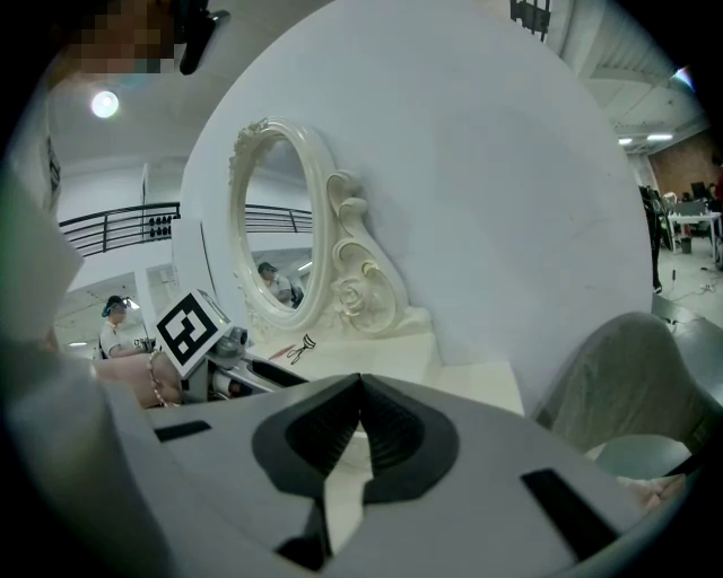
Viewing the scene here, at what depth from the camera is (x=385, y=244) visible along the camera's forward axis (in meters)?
0.31

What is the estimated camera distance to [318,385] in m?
0.09

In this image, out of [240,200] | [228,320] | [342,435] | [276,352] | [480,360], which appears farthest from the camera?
[240,200]

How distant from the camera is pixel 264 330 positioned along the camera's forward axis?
0.58 metres

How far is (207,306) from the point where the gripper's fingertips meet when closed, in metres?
0.16

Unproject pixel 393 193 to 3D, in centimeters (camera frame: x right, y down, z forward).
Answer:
(5.2, -17.3, 28.0)

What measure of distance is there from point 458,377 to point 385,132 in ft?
1.54

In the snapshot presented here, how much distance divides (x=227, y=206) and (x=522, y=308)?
0.92 m

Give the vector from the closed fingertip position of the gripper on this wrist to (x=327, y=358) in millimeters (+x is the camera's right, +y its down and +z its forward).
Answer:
(-67, 83, 210)

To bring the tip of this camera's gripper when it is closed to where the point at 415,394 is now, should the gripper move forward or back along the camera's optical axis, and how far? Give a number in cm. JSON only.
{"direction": "back", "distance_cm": 3.2}

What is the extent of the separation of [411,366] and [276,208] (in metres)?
0.55

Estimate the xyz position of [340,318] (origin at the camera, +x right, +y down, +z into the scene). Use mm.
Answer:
(-52, 64, 361)

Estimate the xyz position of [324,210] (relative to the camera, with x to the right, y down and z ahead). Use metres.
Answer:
(-0.076, -0.150, 0.301)

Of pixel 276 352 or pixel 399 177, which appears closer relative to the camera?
pixel 399 177

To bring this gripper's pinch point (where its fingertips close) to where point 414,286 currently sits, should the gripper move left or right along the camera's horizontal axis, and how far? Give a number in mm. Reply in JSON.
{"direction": "right", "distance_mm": 96}

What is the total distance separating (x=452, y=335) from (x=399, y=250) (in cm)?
18.3

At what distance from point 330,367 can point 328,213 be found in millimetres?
278

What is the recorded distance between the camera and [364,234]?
0.30m

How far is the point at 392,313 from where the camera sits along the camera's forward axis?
287 millimetres

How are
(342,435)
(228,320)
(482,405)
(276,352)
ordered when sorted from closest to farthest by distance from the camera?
1. (482,405)
2. (342,435)
3. (228,320)
4. (276,352)

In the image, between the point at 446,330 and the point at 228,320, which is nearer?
the point at 228,320

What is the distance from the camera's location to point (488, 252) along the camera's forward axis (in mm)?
227

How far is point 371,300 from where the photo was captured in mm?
306

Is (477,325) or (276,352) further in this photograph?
(276,352)

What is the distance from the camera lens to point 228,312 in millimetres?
936

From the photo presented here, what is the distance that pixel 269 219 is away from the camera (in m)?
0.50

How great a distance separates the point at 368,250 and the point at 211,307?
0.776 ft
